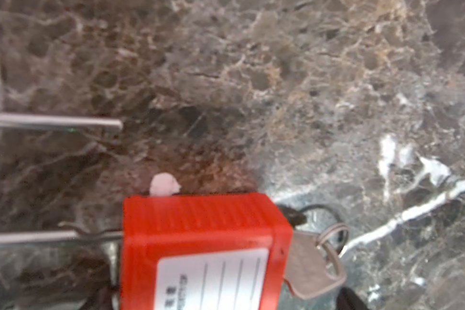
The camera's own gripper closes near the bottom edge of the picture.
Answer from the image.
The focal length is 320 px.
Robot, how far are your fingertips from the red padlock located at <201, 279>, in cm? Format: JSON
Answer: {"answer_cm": 1.6}
